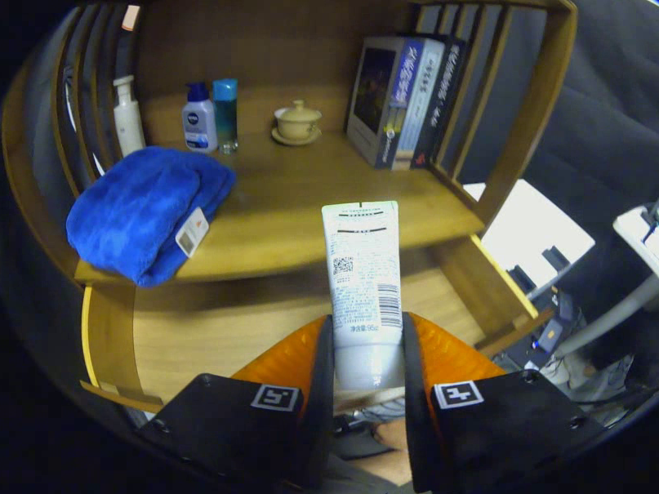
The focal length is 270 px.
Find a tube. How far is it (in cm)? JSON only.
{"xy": [362, 276], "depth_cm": 12.9}
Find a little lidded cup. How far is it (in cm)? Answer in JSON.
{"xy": [297, 122], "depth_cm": 43.8}
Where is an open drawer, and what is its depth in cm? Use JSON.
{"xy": [223, 321], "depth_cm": 31.7}
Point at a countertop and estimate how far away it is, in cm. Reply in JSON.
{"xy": [296, 202], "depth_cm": 34.8}
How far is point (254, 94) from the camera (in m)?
0.46
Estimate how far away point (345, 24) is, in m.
0.40
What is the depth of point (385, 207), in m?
0.14
